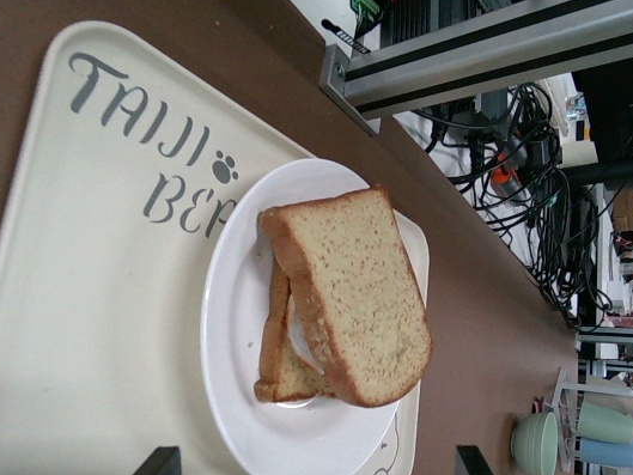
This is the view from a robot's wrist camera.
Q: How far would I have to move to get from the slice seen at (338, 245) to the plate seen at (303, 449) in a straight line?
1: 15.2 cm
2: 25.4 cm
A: 1: 15.2 cm
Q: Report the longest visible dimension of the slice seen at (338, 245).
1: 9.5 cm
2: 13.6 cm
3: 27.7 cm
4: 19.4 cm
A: 2: 13.6 cm
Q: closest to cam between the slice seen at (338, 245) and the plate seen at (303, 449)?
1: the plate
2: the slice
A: 2: the slice
